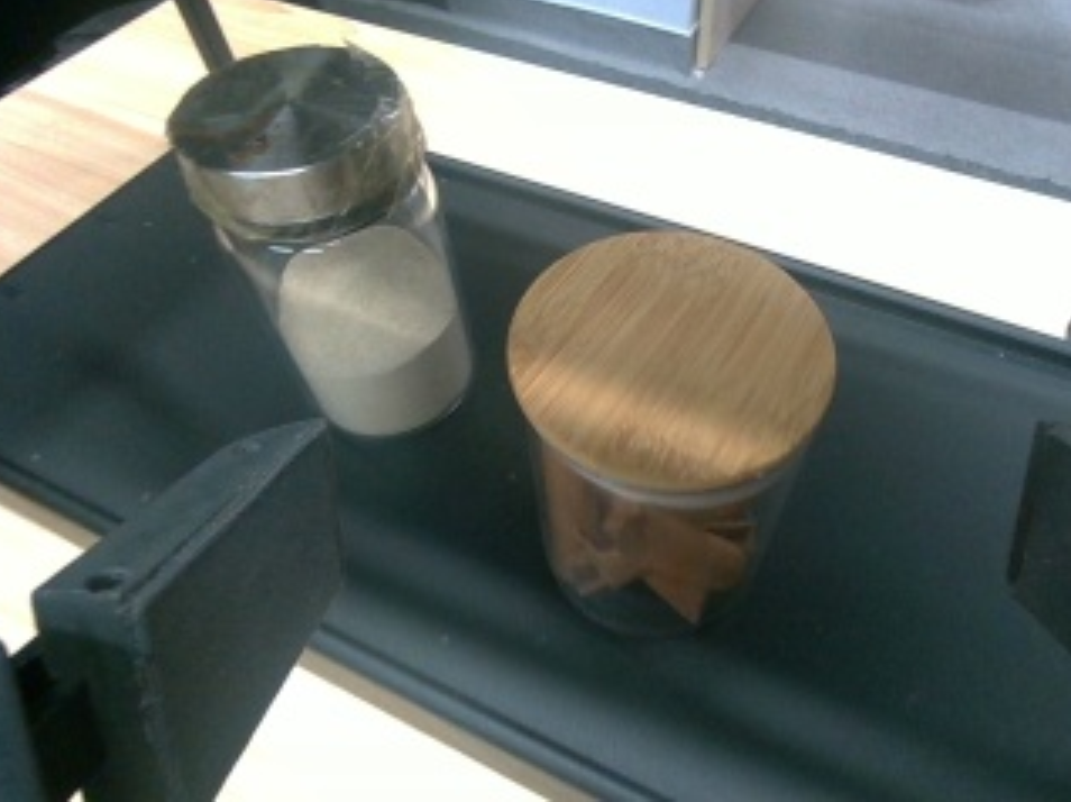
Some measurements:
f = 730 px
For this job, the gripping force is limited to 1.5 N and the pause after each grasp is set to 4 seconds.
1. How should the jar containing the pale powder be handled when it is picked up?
It should be gripped gently around its transparent body and kept upright so that the powder does not spill.
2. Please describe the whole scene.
Two transparent jars stand on a dark tray placed on a light wooden surface. One has a shiny metal lid and holds a pale powder, while the other has a round wooden lid and holds brown pieces. Dark gripper fingers are visible at the left and right edges, and bright light falls across part of the scene.
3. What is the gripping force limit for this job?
The gripping force is limited to 1.5 N.
4. Is the wooden lid near (671, 355) small enough across to fit a 10 centimeters opening?
Yes.
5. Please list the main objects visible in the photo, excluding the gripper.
Two lidded jars, a dark tray
